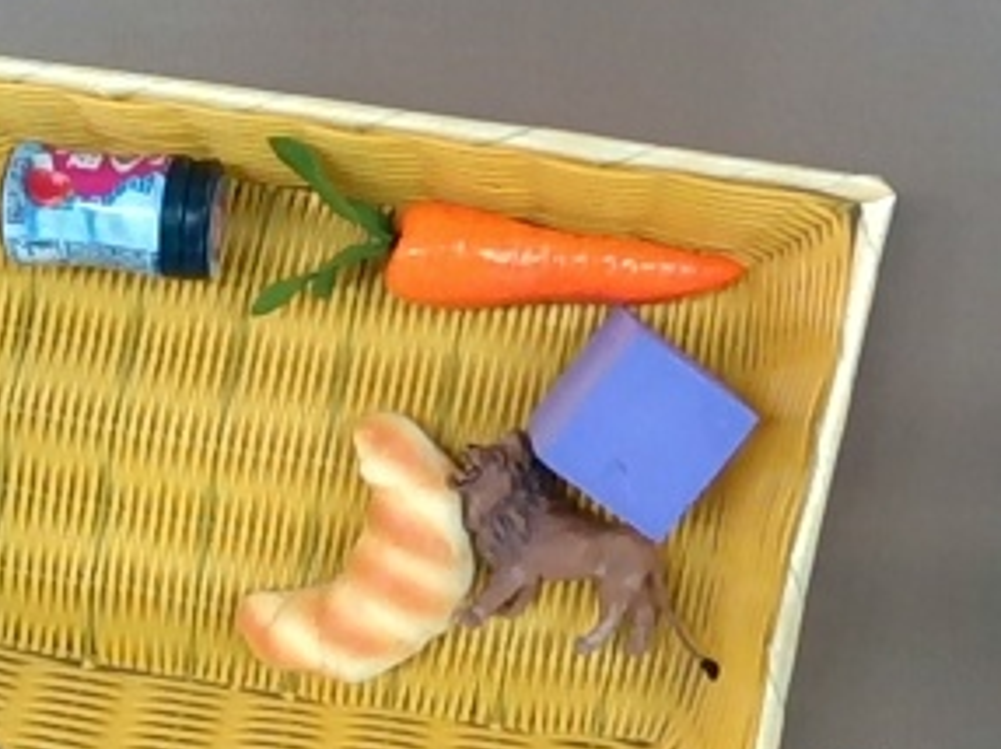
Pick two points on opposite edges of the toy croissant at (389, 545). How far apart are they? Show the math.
Physical span ≈ 10.7 cm
Opposite edges: (308, 671), (447, 457)
Apparent span = √((447 − 308)² + (671 − 457)²) = 255 px
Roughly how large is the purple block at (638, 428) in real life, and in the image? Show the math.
Physical span ≈ 6.8 cm
Opposite edges: (565, 371), (709, 483)
Apparent span = √((709 − 565)² + (483 − 371)²) = 182 px
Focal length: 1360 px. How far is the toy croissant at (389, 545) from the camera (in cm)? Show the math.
Depth = focal length × physical span / apparent span = 1360 × 10.7 / 255 = 57.1 cm
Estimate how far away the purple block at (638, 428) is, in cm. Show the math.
Depth = focal length × physical span / apparent span = 1360 × 6.8 / 182 = 50.8 cm
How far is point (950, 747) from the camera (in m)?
0.586
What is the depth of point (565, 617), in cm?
57.6
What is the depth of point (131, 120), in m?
0.507
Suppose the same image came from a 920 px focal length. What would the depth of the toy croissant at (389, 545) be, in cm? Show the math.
Depth = focal length × physical span / apparent span = 920 × 10.7 / 255 = 38.6 cm
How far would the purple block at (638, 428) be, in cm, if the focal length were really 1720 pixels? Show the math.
Depth = focal length × physical span / apparent span = 1720 × 6.8 / 182 = 64.3 cm
